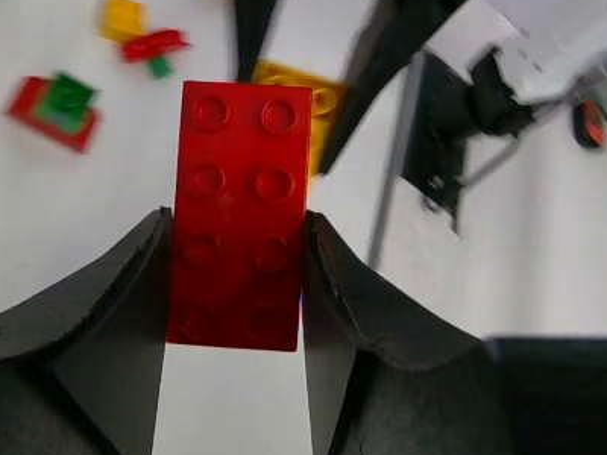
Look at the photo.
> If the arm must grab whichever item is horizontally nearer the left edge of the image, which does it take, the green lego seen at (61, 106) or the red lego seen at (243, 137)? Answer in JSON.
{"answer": "the green lego"}
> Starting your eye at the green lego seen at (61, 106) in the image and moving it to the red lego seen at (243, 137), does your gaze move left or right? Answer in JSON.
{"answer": "right"}
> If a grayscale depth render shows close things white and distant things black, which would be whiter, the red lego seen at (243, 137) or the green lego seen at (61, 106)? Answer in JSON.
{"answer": "the red lego"}
